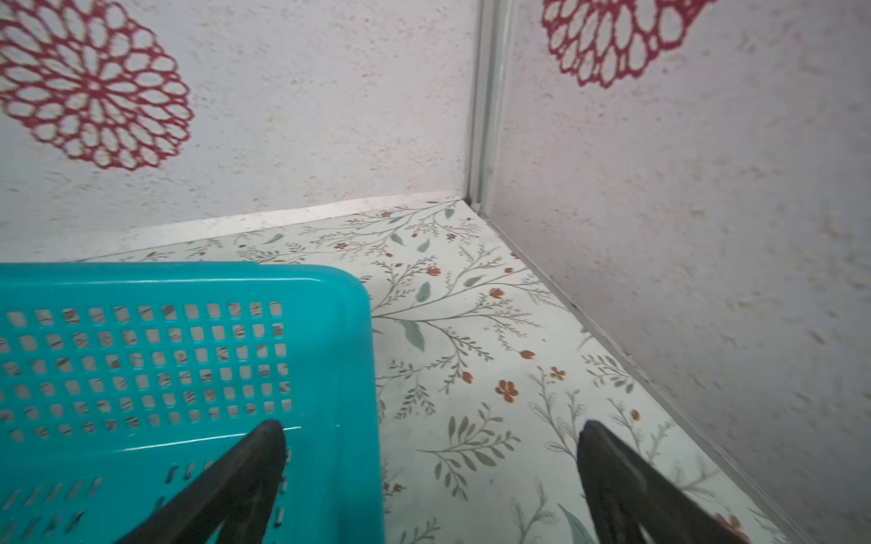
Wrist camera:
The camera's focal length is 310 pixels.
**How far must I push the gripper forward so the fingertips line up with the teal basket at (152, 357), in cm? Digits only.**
7.2

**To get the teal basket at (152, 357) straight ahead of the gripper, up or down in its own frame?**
down

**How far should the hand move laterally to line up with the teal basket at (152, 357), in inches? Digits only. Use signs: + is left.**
6.4

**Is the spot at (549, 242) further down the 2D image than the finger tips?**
no

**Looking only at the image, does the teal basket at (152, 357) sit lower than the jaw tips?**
no

